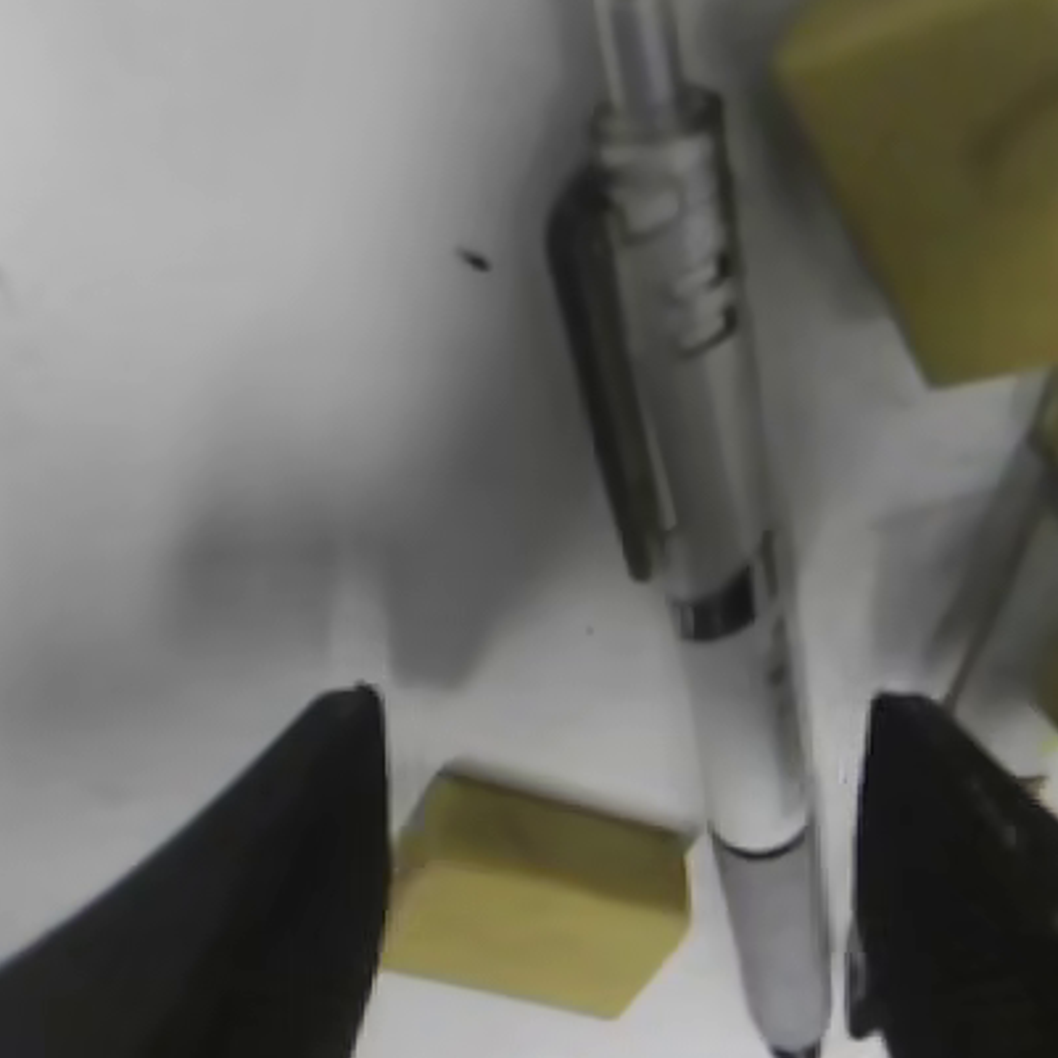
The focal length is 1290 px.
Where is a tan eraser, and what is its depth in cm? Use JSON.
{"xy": [534, 890], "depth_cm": 14.8}
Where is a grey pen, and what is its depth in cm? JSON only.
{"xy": [716, 568], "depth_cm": 12.4}
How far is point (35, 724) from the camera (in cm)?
14.2
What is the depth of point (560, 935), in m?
0.151
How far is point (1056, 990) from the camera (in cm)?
7.5
